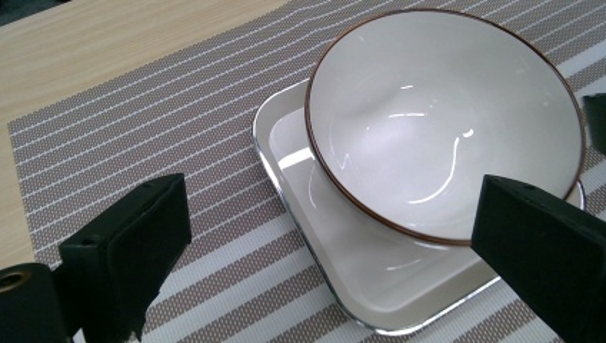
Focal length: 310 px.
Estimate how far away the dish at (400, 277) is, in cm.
17.3
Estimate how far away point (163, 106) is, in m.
0.218
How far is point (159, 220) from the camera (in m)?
0.077
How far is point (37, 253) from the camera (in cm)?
18.1
